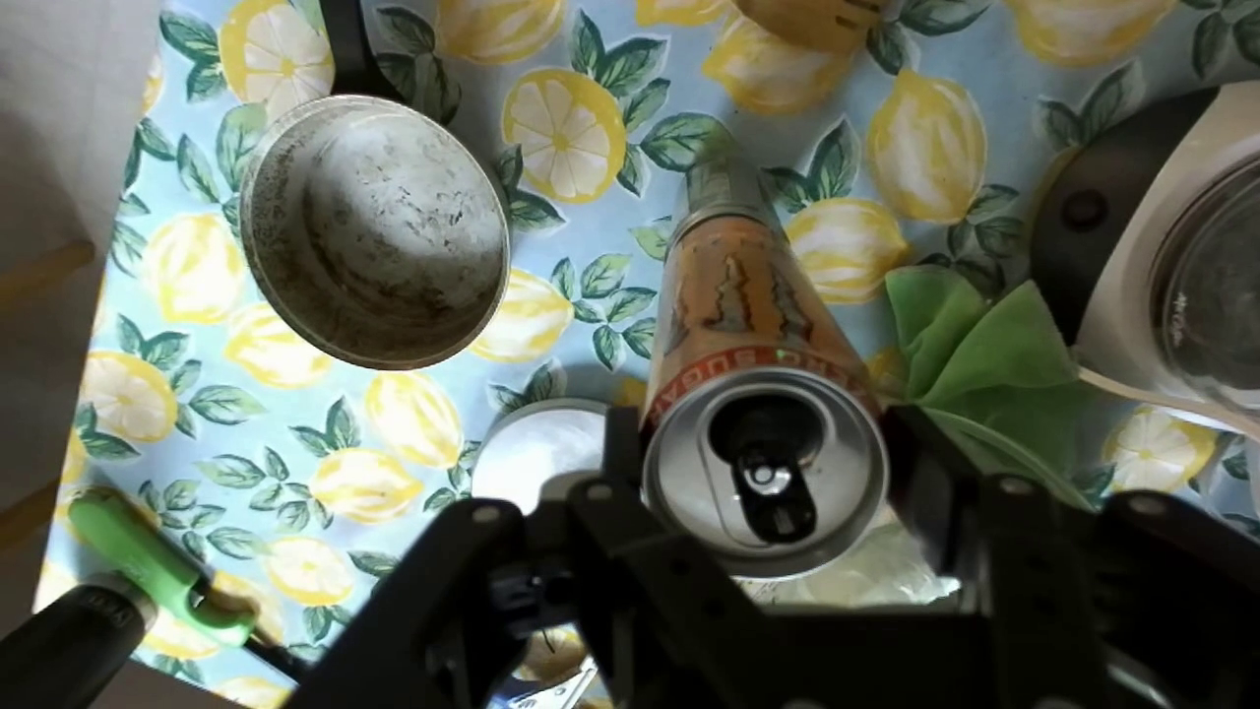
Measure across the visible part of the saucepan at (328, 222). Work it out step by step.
Real span ≈ 14.9 cm
Edge pixels: (255, 278), (449, 131)
Apparent span = sqrt((449 - 255)^2 + (278 - 131)^2) = 243 px
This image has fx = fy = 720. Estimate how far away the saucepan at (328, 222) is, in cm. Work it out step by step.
Depth = focal length * real span / apparent span = 720 * 14.9 / 243 = 44.1 cm
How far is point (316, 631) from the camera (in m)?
0.633
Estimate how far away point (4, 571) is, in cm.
159.2
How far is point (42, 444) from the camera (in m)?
1.563
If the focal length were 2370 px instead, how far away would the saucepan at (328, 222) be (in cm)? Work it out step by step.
Depth = focal length * real span / apparent span = 2370 * 14.9 / 243 = 145.3 cm
